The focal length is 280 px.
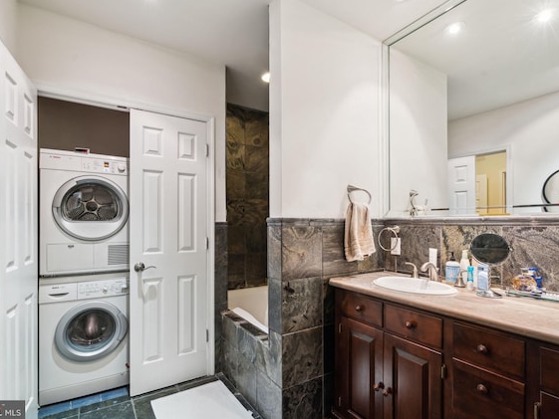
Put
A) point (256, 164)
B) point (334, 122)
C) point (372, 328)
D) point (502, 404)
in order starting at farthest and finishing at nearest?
point (256, 164) → point (334, 122) → point (372, 328) → point (502, 404)

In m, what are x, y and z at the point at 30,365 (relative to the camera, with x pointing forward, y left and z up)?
(1.65, 1.47, -0.92)

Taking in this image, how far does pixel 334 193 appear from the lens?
6.12 ft

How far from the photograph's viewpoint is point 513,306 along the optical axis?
1258 millimetres

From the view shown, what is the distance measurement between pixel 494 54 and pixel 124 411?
3.29 meters

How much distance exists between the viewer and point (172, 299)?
2225 mm

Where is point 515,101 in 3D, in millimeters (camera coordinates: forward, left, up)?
(1647, -1342, 617)

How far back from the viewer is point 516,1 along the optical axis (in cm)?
159

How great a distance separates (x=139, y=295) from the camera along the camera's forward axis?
2.10m

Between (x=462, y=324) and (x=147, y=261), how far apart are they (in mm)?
1986

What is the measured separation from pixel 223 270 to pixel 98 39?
6.38ft

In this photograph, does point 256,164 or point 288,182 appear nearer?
point 288,182

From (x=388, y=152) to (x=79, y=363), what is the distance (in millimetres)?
2722

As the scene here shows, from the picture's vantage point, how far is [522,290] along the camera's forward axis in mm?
1436

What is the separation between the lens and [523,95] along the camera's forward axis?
162 cm

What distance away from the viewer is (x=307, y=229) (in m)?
1.74

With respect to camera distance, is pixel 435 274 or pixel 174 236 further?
pixel 174 236

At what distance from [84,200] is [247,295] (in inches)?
71.4

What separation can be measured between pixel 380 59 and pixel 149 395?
9.91ft

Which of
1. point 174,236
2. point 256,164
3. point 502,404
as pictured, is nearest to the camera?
point 502,404

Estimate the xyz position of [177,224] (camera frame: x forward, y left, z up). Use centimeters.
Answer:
(226, 81, -12)

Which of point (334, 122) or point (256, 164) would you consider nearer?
point (334, 122)

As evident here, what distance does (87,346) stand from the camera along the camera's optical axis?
6.75ft
